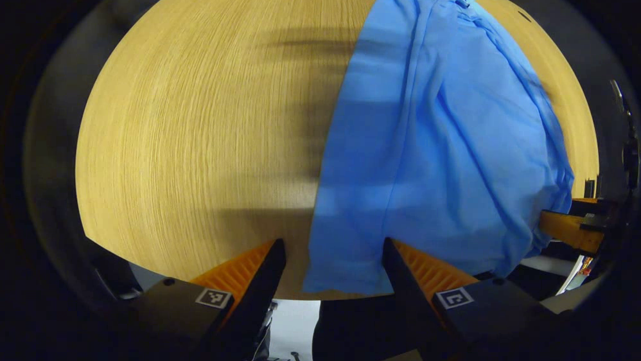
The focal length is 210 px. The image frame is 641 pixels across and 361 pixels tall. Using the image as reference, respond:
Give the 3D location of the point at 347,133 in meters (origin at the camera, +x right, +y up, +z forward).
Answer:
(0.019, 0.037, 0.140)

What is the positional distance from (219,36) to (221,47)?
0.021 metres

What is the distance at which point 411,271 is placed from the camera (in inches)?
3.90

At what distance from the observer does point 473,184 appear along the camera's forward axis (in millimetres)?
139

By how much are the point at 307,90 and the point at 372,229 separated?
12.8cm

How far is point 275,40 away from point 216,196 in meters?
0.161

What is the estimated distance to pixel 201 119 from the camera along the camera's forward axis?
0.142m

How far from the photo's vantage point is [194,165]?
5.67 inches

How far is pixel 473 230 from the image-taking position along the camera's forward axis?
0.461ft

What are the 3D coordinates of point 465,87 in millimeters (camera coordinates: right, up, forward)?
(133, 95, 135)

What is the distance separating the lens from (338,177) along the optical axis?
0.141 m

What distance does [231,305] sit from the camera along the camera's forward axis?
0.230 ft

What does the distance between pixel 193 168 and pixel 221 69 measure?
0.101m

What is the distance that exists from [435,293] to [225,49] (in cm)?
25.8

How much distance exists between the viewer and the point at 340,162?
14.1 centimetres

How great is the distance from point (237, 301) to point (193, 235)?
100 millimetres

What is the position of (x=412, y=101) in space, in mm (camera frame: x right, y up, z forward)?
(70, 68, 135)

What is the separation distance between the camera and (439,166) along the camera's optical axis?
13.8 cm
